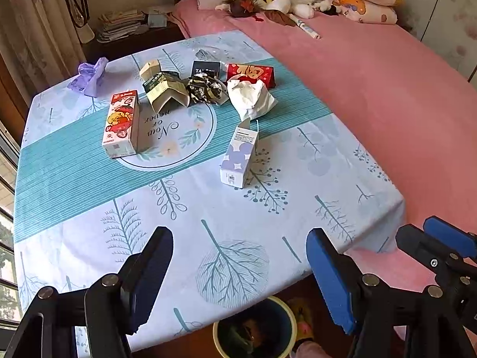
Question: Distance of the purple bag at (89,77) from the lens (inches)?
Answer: Approx. 17.4 in.

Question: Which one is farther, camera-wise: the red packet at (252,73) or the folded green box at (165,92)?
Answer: The red packet.

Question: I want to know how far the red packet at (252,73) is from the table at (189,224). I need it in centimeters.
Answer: Approx. 32.0 cm.

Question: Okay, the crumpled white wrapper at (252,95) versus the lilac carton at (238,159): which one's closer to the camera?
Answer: The lilac carton.

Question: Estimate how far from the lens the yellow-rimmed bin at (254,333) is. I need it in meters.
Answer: Approx. 0.696 m.

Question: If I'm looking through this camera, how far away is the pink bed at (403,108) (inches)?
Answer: Approx. 28.5 in.

